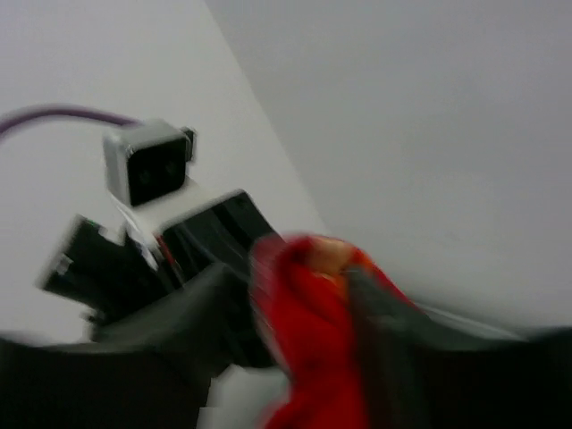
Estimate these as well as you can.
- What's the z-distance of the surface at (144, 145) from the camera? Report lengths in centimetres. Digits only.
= 18.9
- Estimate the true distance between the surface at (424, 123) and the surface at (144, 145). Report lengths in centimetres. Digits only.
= 49.2
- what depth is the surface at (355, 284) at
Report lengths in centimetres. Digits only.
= 12.6
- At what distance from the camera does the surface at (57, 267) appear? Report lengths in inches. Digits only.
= 8.8
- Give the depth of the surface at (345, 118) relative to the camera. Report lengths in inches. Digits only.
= 26.7
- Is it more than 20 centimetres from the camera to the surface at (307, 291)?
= No.
